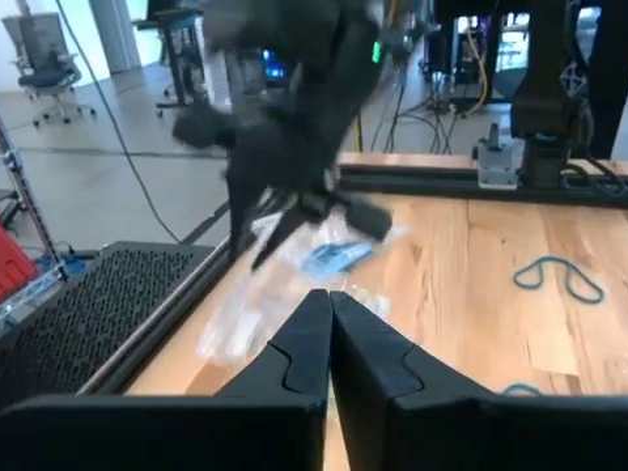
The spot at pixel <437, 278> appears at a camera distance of 475 millimetres.
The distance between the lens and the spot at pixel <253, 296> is 467 millimetres.
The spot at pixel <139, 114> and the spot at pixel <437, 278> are 4771 millimetres apart.
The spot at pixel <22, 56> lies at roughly 4454 millimetres from the camera.
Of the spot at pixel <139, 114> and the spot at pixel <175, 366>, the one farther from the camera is the spot at pixel <139, 114>.
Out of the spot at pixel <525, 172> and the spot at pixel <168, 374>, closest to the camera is the spot at pixel <168, 374>.
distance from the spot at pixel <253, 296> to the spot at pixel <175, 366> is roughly 116 millimetres
